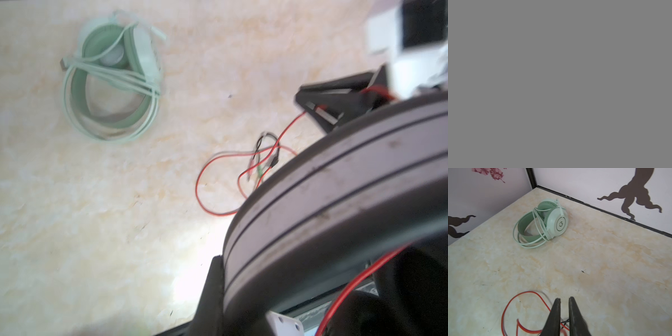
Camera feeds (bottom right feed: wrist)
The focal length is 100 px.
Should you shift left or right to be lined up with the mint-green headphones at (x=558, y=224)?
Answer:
Left.
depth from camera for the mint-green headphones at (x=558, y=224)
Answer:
35.4 centimetres.
